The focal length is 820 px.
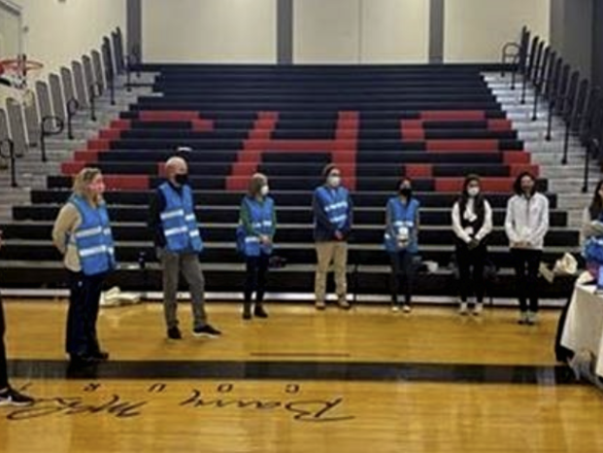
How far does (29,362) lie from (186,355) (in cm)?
112

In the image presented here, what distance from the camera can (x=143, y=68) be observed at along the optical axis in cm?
1728

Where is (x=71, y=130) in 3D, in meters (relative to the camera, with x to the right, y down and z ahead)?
(-3.85, -1.60, 13.92)

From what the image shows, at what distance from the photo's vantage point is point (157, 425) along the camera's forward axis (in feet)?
14.6

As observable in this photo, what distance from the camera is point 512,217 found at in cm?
757

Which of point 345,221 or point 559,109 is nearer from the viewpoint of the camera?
point 345,221

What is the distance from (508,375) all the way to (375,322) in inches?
90.0

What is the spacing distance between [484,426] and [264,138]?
932 cm

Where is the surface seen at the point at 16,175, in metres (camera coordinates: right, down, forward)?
(-4.13, -0.74, 12.11)

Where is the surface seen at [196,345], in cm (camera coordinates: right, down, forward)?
(-83, 94, 655)

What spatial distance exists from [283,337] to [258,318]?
40.5 inches

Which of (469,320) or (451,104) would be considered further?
(451,104)

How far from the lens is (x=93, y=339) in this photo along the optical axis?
595cm

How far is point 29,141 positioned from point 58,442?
9927 millimetres

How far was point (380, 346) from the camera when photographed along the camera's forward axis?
6.55 meters

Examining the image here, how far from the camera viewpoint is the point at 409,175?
11524 millimetres

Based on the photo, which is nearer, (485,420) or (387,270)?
(485,420)

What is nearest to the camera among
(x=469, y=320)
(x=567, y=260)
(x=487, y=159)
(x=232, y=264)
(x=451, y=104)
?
(x=567, y=260)

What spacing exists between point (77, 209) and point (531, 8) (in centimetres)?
1429

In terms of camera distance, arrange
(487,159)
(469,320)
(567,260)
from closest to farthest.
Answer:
(567,260) → (469,320) → (487,159)

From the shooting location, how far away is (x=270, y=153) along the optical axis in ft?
40.7

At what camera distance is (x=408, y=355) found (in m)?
6.23

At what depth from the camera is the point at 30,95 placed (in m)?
13.7
